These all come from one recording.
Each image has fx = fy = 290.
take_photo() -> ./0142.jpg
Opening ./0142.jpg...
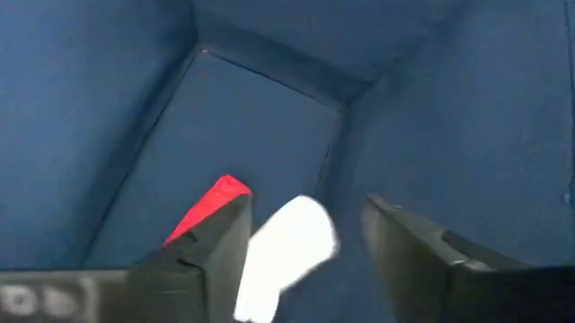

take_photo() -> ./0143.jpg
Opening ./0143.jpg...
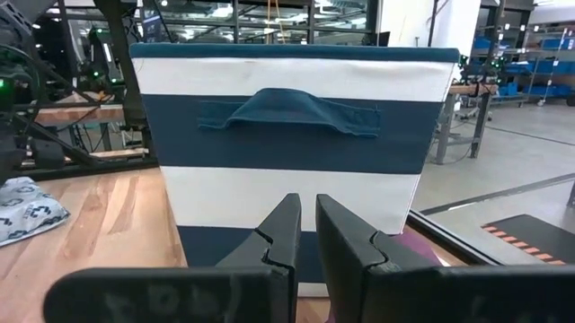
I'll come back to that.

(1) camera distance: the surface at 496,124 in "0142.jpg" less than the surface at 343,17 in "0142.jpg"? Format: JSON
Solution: {"value": true}
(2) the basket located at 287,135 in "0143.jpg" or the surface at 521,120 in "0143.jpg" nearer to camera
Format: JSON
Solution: {"value": "basket located at 287,135 in \"0143.jpg\""}
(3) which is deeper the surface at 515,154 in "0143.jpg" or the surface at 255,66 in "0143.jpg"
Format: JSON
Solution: {"value": "surface at 515,154 in \"0143.jpg\""}
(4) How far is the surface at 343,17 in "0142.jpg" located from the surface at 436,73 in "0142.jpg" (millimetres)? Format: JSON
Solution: {"value_mm": 99}
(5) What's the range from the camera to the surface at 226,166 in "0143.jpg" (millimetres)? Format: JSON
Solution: {"value_mm": 260}
